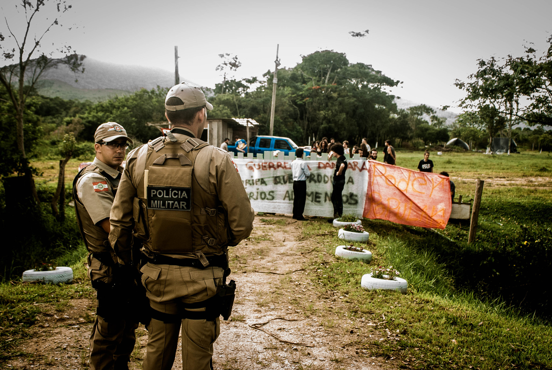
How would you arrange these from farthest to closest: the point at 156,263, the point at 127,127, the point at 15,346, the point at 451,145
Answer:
the point at 451,145 > the point at 127,127 > the point at 15,346 > the point at 156,263

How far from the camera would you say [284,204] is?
952 cm

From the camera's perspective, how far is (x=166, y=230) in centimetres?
194

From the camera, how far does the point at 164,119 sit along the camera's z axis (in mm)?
34125

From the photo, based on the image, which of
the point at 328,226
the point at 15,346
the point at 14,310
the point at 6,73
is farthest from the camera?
the point at 6,73

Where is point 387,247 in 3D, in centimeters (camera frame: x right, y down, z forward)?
(230, 128, 681)

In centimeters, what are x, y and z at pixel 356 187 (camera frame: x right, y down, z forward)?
(213, 6, 879)

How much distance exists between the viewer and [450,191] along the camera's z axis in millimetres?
7848

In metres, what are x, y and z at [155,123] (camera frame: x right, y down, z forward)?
(-9.17, -4.70, 25.16)

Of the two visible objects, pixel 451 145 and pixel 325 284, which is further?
pixel 451 145

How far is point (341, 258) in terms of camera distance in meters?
5.93

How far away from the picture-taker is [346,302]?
14.3 ft

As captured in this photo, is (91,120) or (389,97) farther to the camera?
(389,97)

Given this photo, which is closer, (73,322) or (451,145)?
(73,322)

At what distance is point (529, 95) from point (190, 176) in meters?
15.8

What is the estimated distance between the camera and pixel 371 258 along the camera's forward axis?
6020 millimetres

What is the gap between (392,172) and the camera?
27.2 ft

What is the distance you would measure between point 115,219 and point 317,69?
53631 mm

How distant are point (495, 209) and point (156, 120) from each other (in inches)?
1262

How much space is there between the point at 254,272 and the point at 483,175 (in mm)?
16683

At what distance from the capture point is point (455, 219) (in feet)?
32.7

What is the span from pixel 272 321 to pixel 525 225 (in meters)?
10.3

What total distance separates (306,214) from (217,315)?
7375 millimetres
